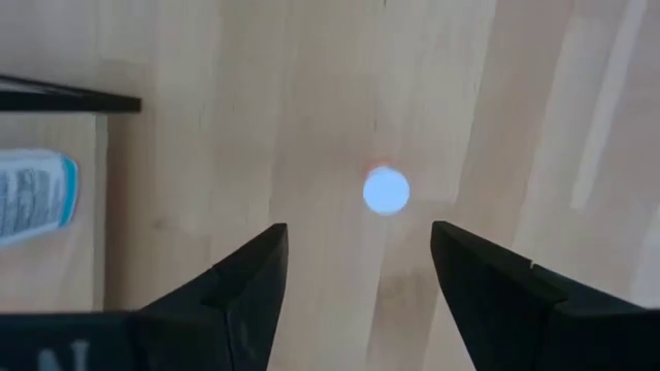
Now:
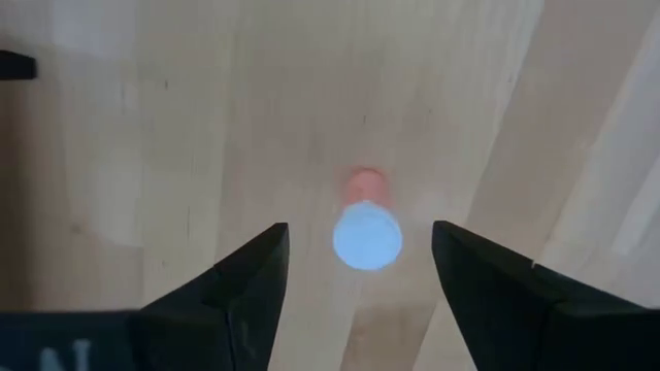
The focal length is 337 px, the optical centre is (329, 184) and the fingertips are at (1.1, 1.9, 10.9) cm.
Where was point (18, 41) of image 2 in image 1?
[132, 87]
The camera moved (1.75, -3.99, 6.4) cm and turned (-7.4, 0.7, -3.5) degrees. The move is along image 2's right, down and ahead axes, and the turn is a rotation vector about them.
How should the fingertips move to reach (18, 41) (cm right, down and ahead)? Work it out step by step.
Same point in image 1: (132, 87)
Lens distortion: small
With the camera's turn undone = (132, 87) rotated by (7.4, -0.7, 3.5) degrees = (124, 24)
Disparity in x = 124 - 18 = 106 px
Pixels from centre = 124 - 329 = -205 px
Depth = (focal length * move right - pixels from centre * move ahead) / disparity = (337 * 1.75 - (-205) * 6.4) / 106 = (589.75 - (-1312)) / 106 = 1901.75 / 106 = 17.9 cm
Right of the camera: about -16.7 cm
Down from the camera: about -7.7 cm
Offset = (right, down, depth) - fingertips = (-16.7, -7.7, 17.9) - (1.1, 1.9, 10.9) = (-17.8, -9.6, 7.0) cm
Is that point where the fingertips would close? no
